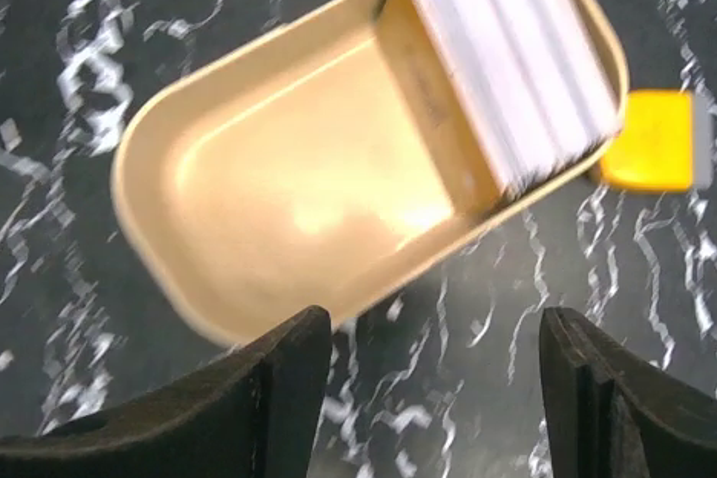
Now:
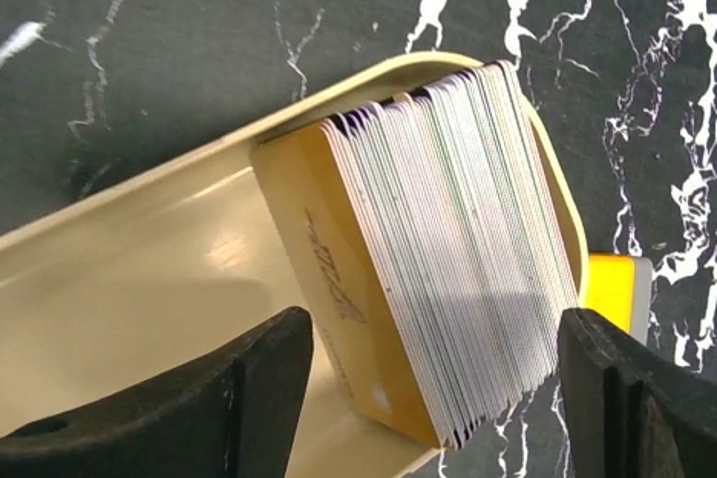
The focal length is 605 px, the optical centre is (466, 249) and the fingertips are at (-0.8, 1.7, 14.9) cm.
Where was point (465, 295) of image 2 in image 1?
[512, 78]
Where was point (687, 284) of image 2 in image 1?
out of view
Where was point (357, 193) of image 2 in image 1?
[427, 11]
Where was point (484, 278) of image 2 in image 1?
[527, 67]
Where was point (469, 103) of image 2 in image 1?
out of view
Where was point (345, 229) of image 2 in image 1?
[424, 41]
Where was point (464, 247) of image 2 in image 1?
[509, 44]
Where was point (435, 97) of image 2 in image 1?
out of view
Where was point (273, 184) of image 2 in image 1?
[387, 43]
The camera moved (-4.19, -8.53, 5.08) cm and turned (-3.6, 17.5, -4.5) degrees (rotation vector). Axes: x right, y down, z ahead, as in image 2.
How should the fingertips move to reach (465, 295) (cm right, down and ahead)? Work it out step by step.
In image 1: (512, 78)
Lens distortion: small
Without the rotation = (512, 78) rotated by (3.6, -17.5, 4.5) degrees = (339, 29)
Parallax in y = 29 − 295 = -266 px
Pixels from centre = 29 − 249 = -220 px
Depth = (focal length × move down − pixels from centre × move ahead) / parallax = (605 × (-8.53) − (-220) × 5.08) / (-266) = (-5160.65 − (-1117.6)) / (-266) = -4043.05 / (-266) = 15.2 cm
Right of the camera = (x − centre x) × depth / focal length = (465 − 466) × 15.2 / 605 = 0.0 cm
Down from the camera = (y − centre y) × depth / focal length = (295 − 249) × 15.2 / 605 = 1.2 cm
Offset = (right, down, depth) − fingertips = (0.0, 1.2, 15.2) − (-0.8, 1.7, 14.9) = (0.8, -0.5, 0.3) cm
Between the fingers? maybe
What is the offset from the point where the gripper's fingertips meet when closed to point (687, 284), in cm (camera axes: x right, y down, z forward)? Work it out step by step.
In image 1: out of view, so can't triangulate
Depth ≈ 27.2 cm
Right of the camera = (x − centre x) × depth / focal length = (687 − 466) × 27.2 / 605 = 9.9 cm
Down from the camera = (y − centre y) × depth / focal length = (284 − 249) × 27.2 / 605 = 1.6 cm
Offset = (right, down, depth) − fingertips = (9.9, 1.6, 27.2) − (-0.8, 1.7, 14.9) = (10.7, -0.1, 12.3) cm
Between the fingers? no
